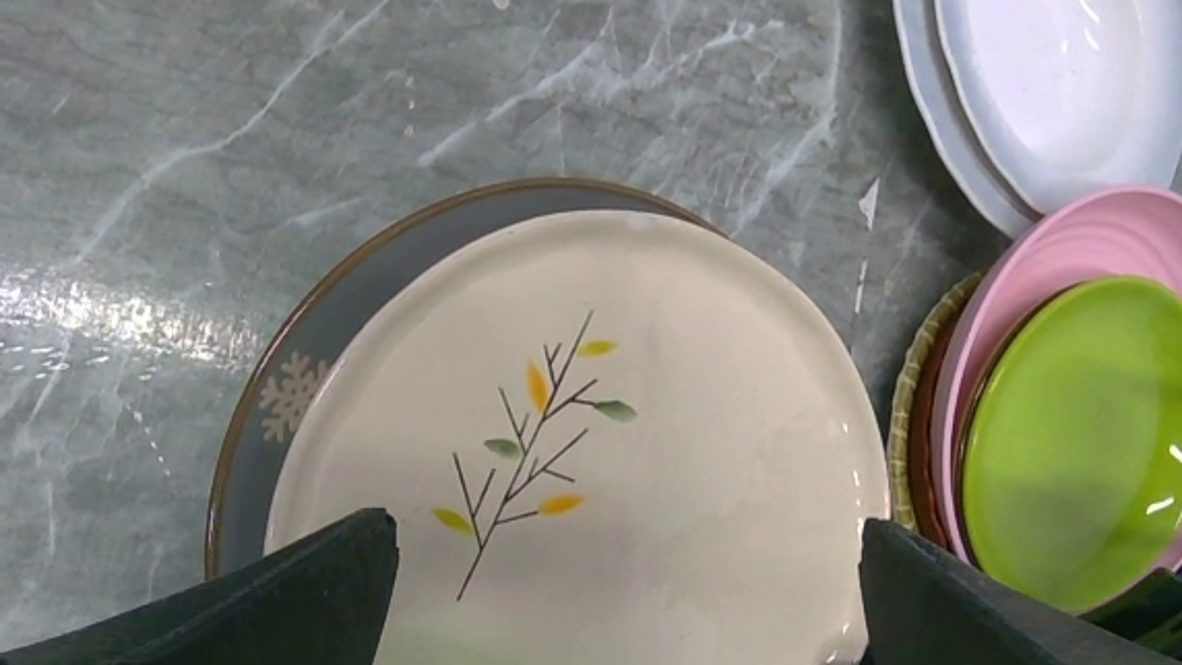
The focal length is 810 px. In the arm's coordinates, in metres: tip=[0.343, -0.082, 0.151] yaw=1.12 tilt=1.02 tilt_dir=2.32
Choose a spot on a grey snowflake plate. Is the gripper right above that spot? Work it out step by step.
Grey snowflake plate: at (420, 240)
Spot straight below the gripper: (473, 508)
Gap right in the picture ≈ -0.018 m
Gap up in the picture ≈ 0.072 m
Picture right, in the arm's axes = (cos(yaw), sin(yaw)) = (cos(1.12), sin(1.12)) = (0.436, 0.900)
Picture up, in the arm's axes = (-sin(yaw), cos(yaw)) = (-0.900, 0.436)
Move = gap right × picture right + gap up × picture up = -0.018 × (0.436, 0.900) + 0.072 × (-0.900, 0.436) = (-0.073, 0.015) m
Target = tip + move = (0.343, -0.082) + (-0.073, 0.015) = (0.270, -0.067) m
Distance to move = √((-0.073)² + 0.015²) = 0.075 m
Lined up (within 0.02 m)? 0.075 ≥ 0.02, so no
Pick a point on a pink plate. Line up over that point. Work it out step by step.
Pink plate: at (1123, 230)
Spot straight below the gripper: (473, 508)
Gap right in the picture ≈ 0.280 m
Gap up in the picture ≈ 0.118 m
Picture right, in the arm's axes = (cos(yaw), sin(yaw)) = (cos(1.12), sin(1.12)) = (0.436, 0.900)
Picture up, in the arm's axes = (-sin(yaw), cos(yaw)) = (-0.900, 0.436)
Move = gap right × picture right + gap up × picture up = 0.280 × (0.436, 0.900) + 0.118 × (-0.900, 0.436) = (0.016, 0.303) m
Target = tip + move = (0.343, -0.082) + (0.016, 0.303) = (0.359, 0.221) m
Distance to move = √(0.016² + 0.303²) = 0.303 m
Lined up to begin with (within 0.02 m)? 0.303 ≥ 0.02, so no
